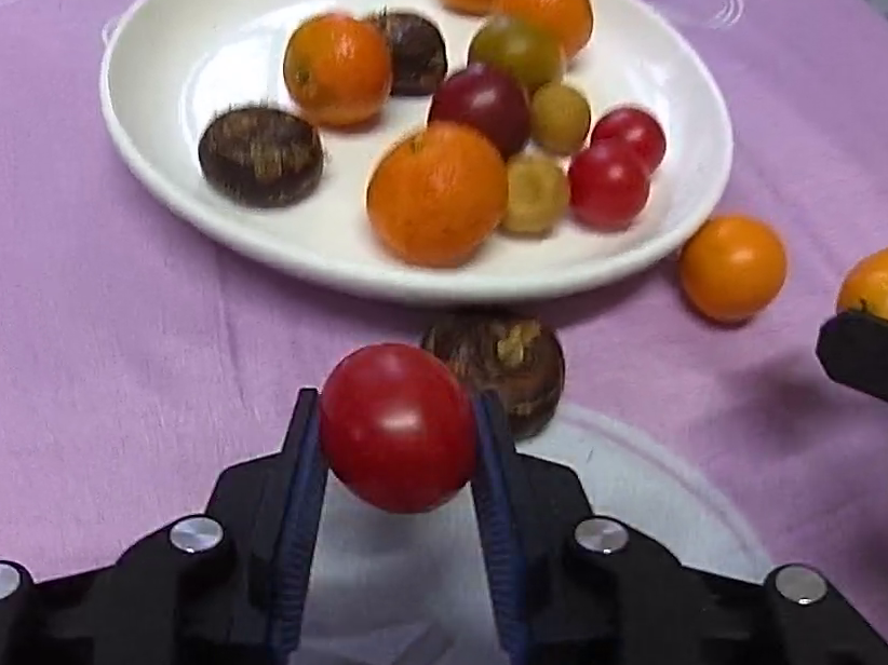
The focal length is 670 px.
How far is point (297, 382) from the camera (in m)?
0.191
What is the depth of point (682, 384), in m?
0.199
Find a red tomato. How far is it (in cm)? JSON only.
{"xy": [399, 440], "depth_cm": 10.5}
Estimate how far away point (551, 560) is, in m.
0.079
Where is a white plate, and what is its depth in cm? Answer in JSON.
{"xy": [190, 45], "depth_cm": 27.8}
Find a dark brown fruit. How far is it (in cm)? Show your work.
Position in the image: (509, 364)
Opposite edges: (462, 313), (557, 406)
Apparent span = sqrt((557 - 462)^2 + (406 - 313)^2) = 133 px
Physical span: about 3.7 cm
Depth = focal length * physical span / apparent span = 670 * 3.7 / 133 = 18.6 cm
